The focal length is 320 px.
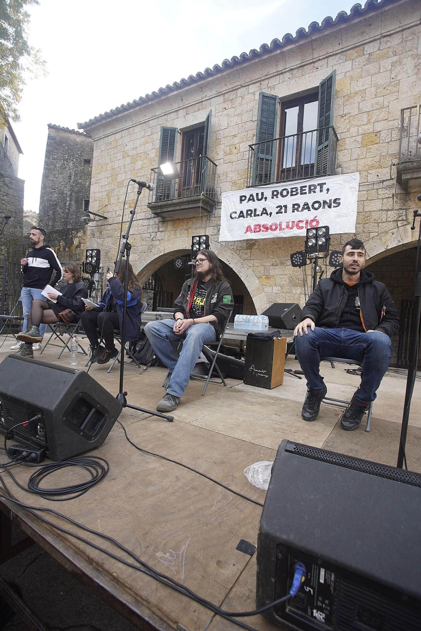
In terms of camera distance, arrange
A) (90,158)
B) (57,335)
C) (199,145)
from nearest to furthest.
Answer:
(57,335) → (199,145) → (90,158)

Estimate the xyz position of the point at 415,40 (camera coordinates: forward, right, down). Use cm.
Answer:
(539, 348, -468)

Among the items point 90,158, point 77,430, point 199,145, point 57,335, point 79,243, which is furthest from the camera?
point 90,158

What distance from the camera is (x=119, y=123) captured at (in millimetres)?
8961

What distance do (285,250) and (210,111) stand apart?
384 centimetres

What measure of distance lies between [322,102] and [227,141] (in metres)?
2.10

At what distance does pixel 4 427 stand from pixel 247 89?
8040 mm

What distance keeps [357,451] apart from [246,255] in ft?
18.8

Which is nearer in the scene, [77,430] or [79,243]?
[77,430]

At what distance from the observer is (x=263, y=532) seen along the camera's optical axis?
67 centimetres

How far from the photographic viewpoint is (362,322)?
2.18 metres

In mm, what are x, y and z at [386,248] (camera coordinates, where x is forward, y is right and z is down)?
(5609, 3114, -1185)

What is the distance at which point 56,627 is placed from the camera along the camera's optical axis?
123 cm

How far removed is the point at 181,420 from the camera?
6.49 feet

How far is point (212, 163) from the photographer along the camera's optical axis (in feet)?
24.2

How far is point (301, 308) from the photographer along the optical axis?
20.4 feet

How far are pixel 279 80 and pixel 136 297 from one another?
20.6ft

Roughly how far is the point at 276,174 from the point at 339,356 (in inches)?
230

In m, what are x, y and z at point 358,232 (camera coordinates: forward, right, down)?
(5.85, 2.72, -1.53)

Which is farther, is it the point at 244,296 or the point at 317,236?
the point at 244,296

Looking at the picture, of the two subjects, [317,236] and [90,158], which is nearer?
[317,236]

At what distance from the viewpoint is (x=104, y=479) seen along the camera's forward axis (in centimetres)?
127

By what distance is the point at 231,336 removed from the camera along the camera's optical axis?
3.47 metres
